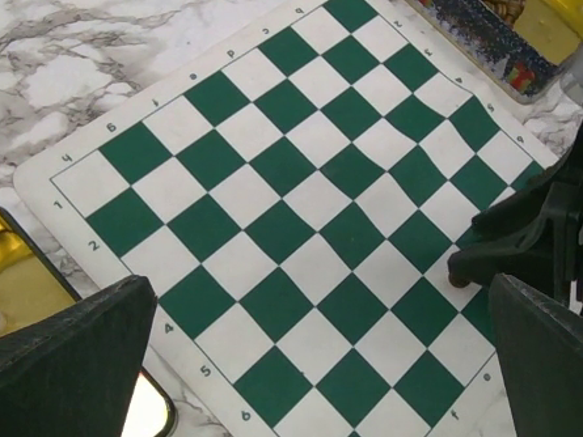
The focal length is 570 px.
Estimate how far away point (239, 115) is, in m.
0.429
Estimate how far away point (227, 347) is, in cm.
36.3
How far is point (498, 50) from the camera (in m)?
0.470
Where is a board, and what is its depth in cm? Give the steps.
Pixel: (278, 186)
Edges: (187, 66), (488, 405)
Size in pixels = √((488 − 187)² + (405 − 66)²) = 453 px
True size ≈ 33.3 cm
Depth = focal length × true size / size in pixels = 570 × 33.3 / 453 = 41.9 cm
